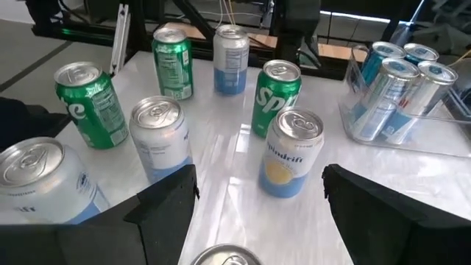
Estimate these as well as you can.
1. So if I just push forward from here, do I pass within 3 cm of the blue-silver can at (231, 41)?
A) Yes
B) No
B
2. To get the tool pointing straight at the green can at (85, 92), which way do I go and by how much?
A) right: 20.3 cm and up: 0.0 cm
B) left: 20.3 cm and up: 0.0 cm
B
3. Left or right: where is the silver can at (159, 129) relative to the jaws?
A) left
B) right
A
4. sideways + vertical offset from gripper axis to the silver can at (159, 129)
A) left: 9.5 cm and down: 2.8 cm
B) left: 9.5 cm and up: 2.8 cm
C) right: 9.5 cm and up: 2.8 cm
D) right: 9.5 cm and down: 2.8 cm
A
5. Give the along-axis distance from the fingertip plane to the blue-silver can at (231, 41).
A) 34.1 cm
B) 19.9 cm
A
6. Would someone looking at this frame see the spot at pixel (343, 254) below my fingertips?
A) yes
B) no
A
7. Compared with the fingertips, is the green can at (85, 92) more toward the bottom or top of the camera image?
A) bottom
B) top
B
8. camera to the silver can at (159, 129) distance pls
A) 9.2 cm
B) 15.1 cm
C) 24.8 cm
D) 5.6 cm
C
